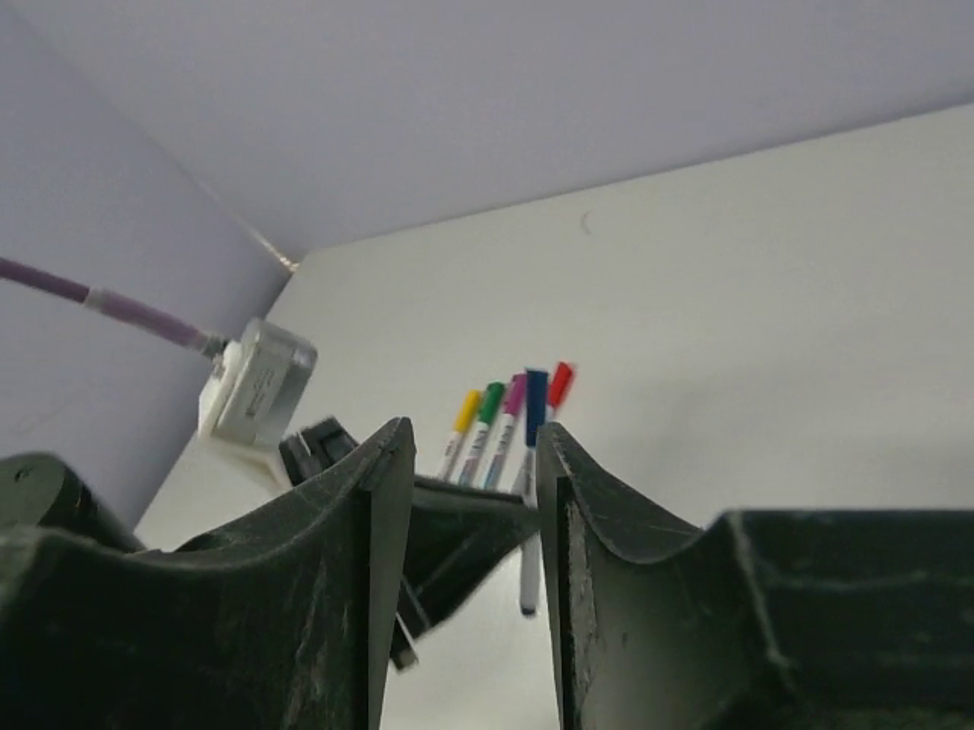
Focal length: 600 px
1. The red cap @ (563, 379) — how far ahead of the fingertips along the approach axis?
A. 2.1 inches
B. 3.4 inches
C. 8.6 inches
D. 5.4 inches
C. 8.6 inches
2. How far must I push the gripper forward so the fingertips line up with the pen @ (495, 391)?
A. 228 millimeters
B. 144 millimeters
A. 228 millimeters
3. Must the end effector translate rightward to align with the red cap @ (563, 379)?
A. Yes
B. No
A. Yes
